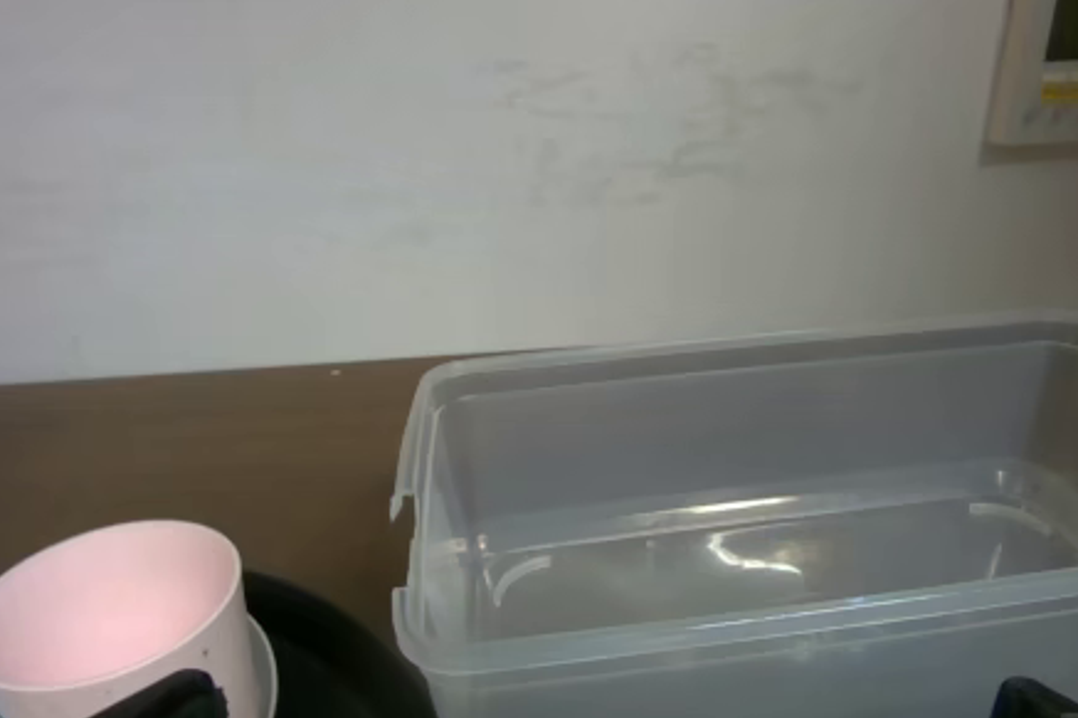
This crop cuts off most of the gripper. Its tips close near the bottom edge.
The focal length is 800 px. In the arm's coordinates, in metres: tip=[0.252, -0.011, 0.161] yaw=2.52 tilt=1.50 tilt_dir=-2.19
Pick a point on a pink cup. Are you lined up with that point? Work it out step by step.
Pink cup: at (117, 610)
Where the gripper would land if lowered vertically: below the picture
Offset right in the picture ≈ -0.168 m
Offset up in the picture ≈ 0.137 m
Picture right, in the arm's axes = (cos(yaw), sin(yaw)) = (cos(2.52), sin(2.52)) = (-0.813, 0.582)
Picture up, in the arm's axes = (-sin(yaw), cos(yaw)) = (-0.582, -0.813)
Move = offset right · picture right + offset up · picture up = -0.168 · (-0.813, 0.582) + 0.137 · (-0.582, -0.813) = (0.057, -0.209) m
New position = tip + move = (0.252, -0.011) + (0.057, -0.209) = (0.309, -0.220) m
Length of the move = √(0.057² + (-0.209)²) = 0.217 m
Lined up (within 0.02 m)? 0.217 ≥ 0.02, so no
